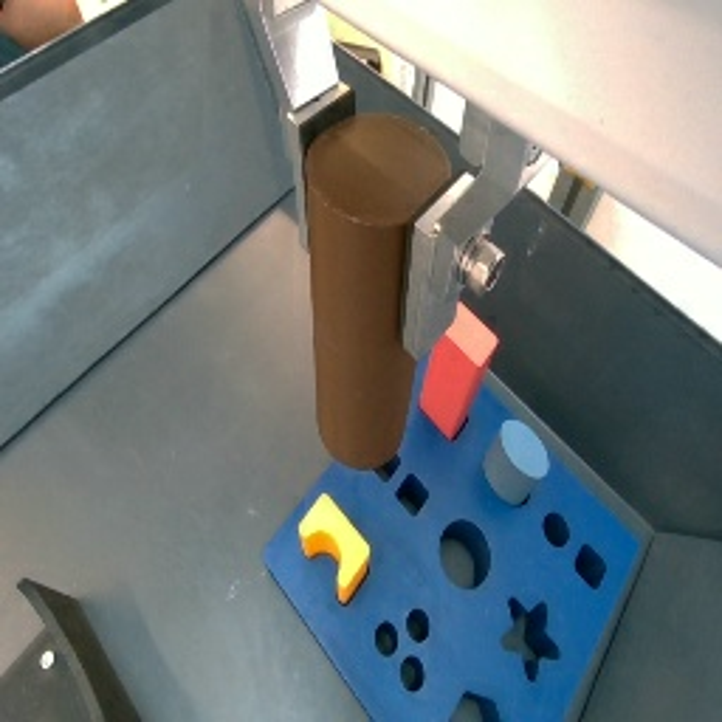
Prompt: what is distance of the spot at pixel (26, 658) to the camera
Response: 36.7 cm

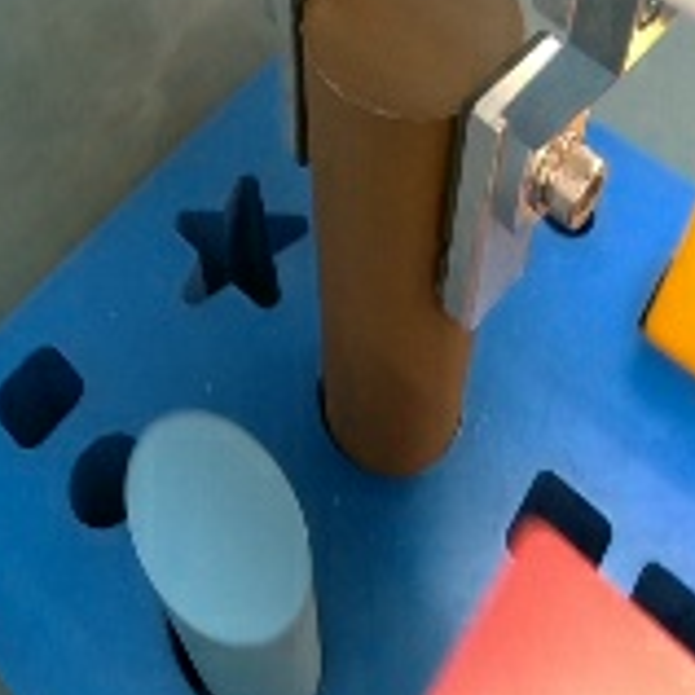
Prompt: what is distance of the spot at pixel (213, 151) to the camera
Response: 24.9 cm

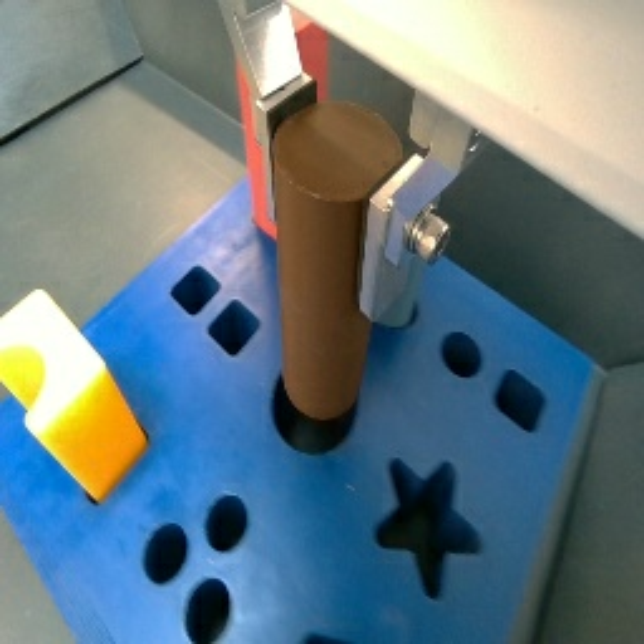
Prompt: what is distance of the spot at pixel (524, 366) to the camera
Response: 20.9 cm

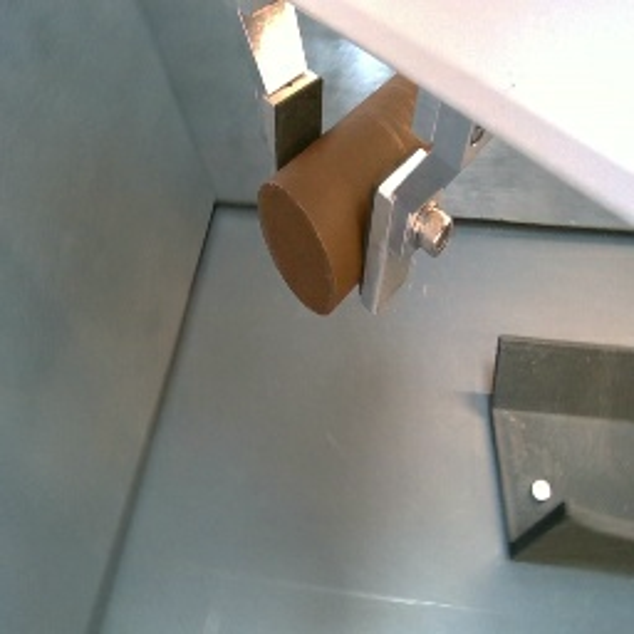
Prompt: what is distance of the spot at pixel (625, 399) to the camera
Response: 27.1 cm

